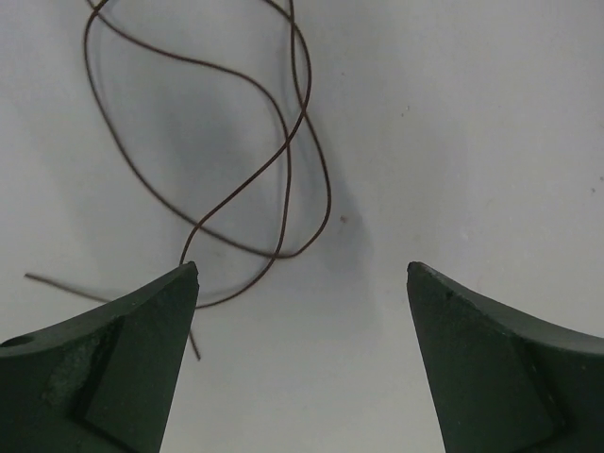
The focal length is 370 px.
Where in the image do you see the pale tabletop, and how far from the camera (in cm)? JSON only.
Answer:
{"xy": [472, 142], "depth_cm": 17.9}

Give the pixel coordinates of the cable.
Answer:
[288, 189]

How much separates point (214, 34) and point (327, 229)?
0.363 ft

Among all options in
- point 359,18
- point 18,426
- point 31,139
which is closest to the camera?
point 18,426

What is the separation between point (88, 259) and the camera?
0.207 meters

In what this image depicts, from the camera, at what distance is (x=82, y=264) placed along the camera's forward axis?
208 millimetres

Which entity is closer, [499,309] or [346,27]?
[499,309]

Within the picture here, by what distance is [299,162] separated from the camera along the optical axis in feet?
0.614

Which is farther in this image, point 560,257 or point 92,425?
point 560,257

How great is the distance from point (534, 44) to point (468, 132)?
47mm

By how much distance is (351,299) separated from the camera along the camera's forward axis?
20.1 cm

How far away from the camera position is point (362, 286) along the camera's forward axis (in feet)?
0.654

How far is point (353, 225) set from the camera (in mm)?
192

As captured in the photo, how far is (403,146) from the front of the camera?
182 millimetres

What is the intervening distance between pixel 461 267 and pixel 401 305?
0.121 feet

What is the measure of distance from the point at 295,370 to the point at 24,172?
0.612 ft

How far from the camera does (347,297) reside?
0.661ft

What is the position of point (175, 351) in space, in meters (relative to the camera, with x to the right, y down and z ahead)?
(-0.044, 0.041, 0.125)

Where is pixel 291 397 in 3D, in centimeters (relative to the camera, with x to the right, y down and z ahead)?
(-0.8, 10.0, 21.8)
